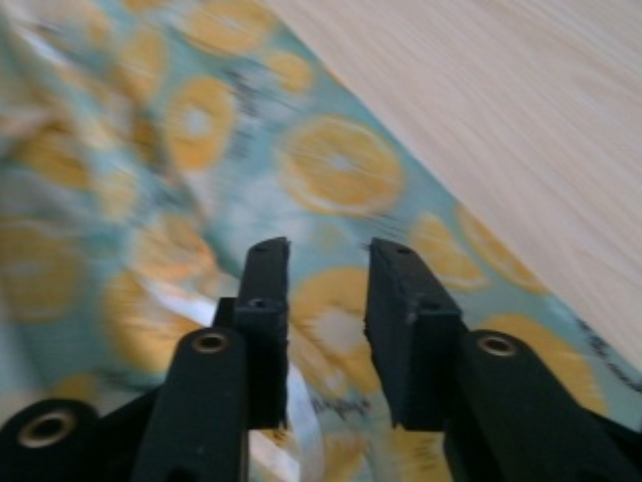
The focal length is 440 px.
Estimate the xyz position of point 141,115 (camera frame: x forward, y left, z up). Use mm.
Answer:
(228, 97, 68)

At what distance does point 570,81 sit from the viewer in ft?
0.754

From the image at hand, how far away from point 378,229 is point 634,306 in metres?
0.105

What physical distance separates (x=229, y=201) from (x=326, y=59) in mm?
108

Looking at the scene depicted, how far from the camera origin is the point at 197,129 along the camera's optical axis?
8.31 inches

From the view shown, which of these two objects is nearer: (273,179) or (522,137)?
(273,179)

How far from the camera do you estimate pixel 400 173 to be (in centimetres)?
18.3

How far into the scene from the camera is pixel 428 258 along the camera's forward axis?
16.3 centimetres

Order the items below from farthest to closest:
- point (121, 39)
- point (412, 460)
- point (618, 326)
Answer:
point (121, 39) → point (618, 326) → point (412, 460)

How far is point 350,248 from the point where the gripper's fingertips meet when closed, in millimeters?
56

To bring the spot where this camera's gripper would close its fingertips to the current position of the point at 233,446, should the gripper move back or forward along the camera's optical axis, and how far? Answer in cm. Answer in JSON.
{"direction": "back", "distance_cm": 6.4}

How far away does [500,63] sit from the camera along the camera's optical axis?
0.778 ft

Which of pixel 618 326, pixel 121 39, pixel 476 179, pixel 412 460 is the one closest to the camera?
pixel 412 460

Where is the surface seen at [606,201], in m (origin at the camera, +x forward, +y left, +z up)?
(0.200, -0.124, 0.017)

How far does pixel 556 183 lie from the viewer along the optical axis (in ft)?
0.672

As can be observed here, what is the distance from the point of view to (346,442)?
149 millimetres

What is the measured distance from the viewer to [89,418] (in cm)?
5.6

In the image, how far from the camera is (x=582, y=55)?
23.7cm

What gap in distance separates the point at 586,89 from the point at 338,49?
128 millimetres

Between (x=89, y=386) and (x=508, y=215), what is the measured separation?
19.1cm

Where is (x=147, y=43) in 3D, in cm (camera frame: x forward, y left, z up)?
(23.7, 9.8, 11.1)

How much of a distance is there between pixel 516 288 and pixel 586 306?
0.130 feet

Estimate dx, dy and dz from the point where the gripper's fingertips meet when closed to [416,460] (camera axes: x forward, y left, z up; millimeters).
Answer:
(28, -31, -63)

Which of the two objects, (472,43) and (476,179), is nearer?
(476,179)

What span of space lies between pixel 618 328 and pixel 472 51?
0.155 m

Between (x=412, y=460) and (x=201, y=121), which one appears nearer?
(x=412, y=460)

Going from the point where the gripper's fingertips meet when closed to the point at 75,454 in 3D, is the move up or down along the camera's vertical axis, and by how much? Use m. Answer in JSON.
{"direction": "down", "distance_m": 0.019}
